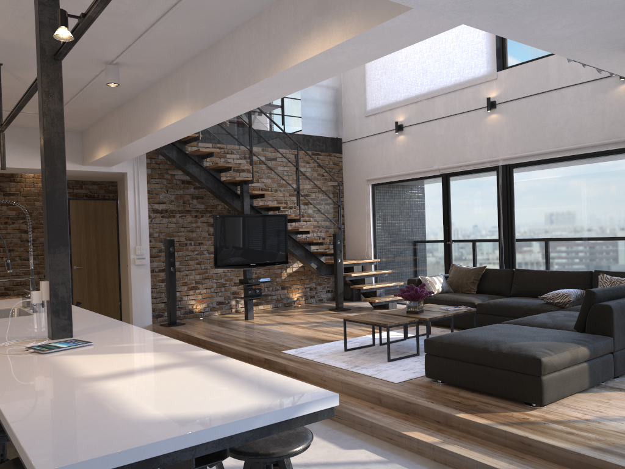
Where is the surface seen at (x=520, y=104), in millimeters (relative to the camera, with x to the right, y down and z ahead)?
(2703, -1803, 7040)

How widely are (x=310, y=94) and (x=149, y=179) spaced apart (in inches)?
130

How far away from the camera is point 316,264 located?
896 centimetres

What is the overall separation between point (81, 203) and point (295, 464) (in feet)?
22.8

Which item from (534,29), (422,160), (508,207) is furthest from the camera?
(422,160)

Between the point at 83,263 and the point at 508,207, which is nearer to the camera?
the point at 508,207

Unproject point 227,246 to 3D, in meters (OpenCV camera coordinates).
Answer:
(-1.16, 0.05, 7.44)

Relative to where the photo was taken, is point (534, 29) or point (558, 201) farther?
point (558, 201)

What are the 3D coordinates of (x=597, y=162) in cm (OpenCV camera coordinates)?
(335, -95, 636)

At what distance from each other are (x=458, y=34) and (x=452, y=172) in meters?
1.96

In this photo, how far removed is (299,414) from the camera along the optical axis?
1540mm

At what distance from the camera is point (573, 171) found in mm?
6597

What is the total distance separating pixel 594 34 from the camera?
245 cm

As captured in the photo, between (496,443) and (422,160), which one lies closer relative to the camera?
(496,443)

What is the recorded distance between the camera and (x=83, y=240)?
887cm

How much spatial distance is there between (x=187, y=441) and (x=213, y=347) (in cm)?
501

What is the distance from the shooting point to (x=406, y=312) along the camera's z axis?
18.2ft

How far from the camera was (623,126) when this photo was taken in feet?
19.8

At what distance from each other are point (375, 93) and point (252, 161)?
2818mm

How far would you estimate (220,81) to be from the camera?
405 centimetres

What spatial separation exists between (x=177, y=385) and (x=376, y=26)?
6.45ft

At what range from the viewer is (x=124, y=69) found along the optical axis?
466 cm

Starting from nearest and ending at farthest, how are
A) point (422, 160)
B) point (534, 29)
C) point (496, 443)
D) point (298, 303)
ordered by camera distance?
point (534, 29)
point (496, 443)
point (422, 160)
point (298, 303)
